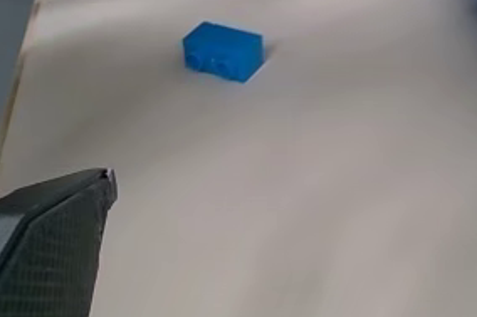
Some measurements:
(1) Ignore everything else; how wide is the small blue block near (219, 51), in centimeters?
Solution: about 2.3 cm
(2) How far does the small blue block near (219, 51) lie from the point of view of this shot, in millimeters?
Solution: about 296 mm
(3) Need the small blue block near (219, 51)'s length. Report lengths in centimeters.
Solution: about 3.7 cm
